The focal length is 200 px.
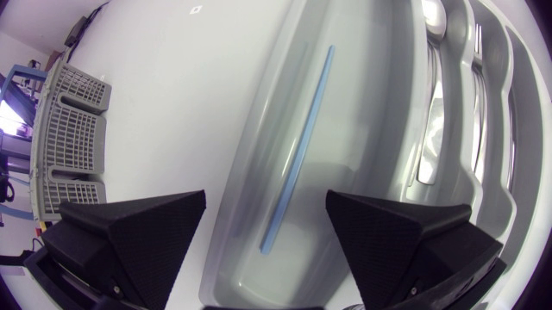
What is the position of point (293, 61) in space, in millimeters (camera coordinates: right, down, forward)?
(16, -53, 115)

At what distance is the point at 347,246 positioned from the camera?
0.08 m

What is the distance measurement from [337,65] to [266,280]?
18.7 cm

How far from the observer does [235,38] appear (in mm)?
180

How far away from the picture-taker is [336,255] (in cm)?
11.7

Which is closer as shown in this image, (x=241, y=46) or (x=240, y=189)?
(x=240, y=189)

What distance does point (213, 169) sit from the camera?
162 millimetres

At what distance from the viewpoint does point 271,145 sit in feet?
0.40

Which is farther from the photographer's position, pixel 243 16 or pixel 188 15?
pixel 188 15

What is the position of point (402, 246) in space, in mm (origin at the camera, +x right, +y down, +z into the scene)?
(39, 30, 42)

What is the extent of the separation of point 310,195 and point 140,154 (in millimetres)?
188

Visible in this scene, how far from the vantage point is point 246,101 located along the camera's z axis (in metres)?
0.16

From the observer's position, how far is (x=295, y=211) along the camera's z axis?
0.14 metres

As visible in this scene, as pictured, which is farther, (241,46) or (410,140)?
(241,46)

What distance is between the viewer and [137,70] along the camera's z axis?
22.2 centimetres

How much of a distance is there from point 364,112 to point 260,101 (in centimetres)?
8.2

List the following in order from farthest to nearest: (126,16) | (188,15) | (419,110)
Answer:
(126,16) > (188,15) > (419,110)

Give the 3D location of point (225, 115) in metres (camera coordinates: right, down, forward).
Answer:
(-0.037, -0.026, 0.167)

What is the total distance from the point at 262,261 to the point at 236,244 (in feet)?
0.11

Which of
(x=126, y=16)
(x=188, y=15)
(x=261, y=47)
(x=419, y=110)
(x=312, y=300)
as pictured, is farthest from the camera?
(x=126, y=16)

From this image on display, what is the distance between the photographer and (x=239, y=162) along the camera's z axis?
107 mm

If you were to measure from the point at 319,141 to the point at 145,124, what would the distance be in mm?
190

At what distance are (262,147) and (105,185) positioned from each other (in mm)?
258
